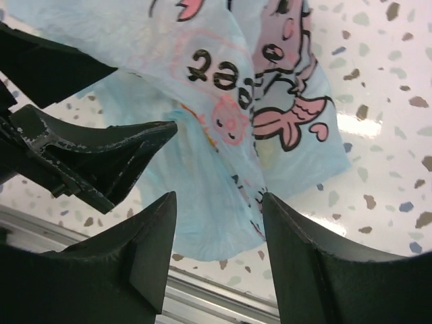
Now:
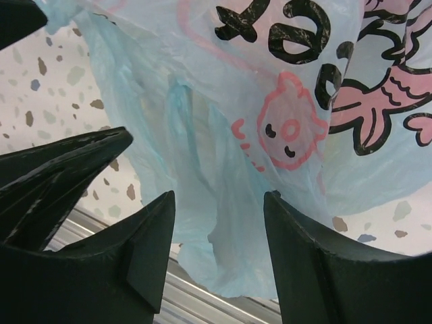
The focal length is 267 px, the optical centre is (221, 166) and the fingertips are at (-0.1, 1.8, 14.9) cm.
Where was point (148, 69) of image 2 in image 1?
[145, 117]
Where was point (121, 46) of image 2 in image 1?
[125, 105]
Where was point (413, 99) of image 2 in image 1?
[311, 115]
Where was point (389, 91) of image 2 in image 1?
[296, 112]
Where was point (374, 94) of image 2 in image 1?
[288, 114]
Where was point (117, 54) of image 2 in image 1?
[122, 109]
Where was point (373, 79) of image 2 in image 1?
[286, 106]
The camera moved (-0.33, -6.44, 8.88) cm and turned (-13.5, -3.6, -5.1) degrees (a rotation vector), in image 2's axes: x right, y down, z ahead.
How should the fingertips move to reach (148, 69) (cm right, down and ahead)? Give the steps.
Same point in image 1: (145, 117)
Lens distortion: small
Without the rotation = (145, 117) rotated by (13.5, 3.6, 5.1) degrees = (166, 43)
Disparity in y = 43 − 69 = -26 px
Pixels from centre = 43 − 166 = -123 px
Depth = (focal length × move down − pixels from centre × move ahead) ÷ disparity = (267 × (-6.44) − (-123) × 8.88) ÷ (-26) = (-1719.48 − (-1092.24)) ÷ (-26) = -627.24 ÷ (-26) = 24.1 cm
Right of the camera = (x − centre x) × depth ÷ focal length = (148 − 221) × 24.1 ÷ 267 = -6.6 cm
Down from the camera = (y − centre y) × depth ÷ focal length = (69 − 166) × 24.1 ÷ 267 = -8.8 cm
Offset = (right, down, depth) − fingertips = (-6.6, -8.8, 24.1) − (-0.1, 1.8, 14.9) = (-6.5, -10.6, 9.2) cm
Between the fingers? no
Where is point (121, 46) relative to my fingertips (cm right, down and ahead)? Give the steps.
Same point in image 1: (125, 105)
Lens distortion: small
Without the rotation = (125, 105) rotated by (13.5, 3.6, 5.1) degrees = (145, 27)
Disparity in x = 145 − 121 = 24 px
Pixels from centre = 145 − 221 = -76 px
Depth = (focal length × move right − pixels from centre × move ahead) ÷ disparity = (267 × (-0.33) − (-76) × 8.88) ÷ 24 = (-88.11 − (-674.88)) ÷ 24 = 586.77 ÷ 24 = 24.4 cm
Right of the camera ≈ -9.3 cm
Down from the camera ≈ -11.1 cm
Offset = (right, down, depth) − fingertips = (-9.3, -11.1, 24.4) − (-0.1, 1.8, 14.9) = (-9.2, -12.9, 9.5) cm
Between the fingers? no
